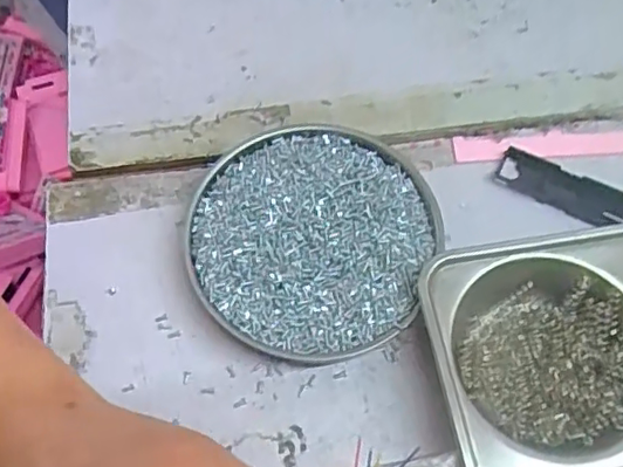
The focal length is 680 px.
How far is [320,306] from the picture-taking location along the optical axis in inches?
13.73

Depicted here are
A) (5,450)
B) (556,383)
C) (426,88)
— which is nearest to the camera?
(5,450)

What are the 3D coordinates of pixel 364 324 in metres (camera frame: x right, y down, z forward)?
(0.027, 0.046, 0.341)

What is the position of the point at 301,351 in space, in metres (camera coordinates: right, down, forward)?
(-0.005, 0.059, 0.339)

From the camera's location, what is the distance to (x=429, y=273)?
337 millimetres

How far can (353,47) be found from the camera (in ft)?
1.428

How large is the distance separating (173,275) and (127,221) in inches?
1.88

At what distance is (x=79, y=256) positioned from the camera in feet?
1.243

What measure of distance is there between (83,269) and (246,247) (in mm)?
94

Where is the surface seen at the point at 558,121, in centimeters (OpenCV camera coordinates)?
(15.1, -6.9, 41.7)

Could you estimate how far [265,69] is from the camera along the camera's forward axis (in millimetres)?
428

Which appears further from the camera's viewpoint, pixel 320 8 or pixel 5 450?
pixel 320 8

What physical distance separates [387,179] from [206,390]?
149 mm

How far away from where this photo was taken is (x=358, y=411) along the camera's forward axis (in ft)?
1.130

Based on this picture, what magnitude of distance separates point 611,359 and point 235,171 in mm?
216

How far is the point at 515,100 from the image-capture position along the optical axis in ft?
1.379

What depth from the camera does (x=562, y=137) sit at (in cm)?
41.4

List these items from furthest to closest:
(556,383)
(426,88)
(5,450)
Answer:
(426,88) → (556,383) → (5,450)

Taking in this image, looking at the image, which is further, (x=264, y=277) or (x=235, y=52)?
(x=235, y=52)

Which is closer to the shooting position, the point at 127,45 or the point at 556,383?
the point at 556,383

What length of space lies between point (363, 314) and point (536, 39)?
228 millimetres

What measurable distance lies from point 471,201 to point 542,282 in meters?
0.065

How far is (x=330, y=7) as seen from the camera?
0.453 m
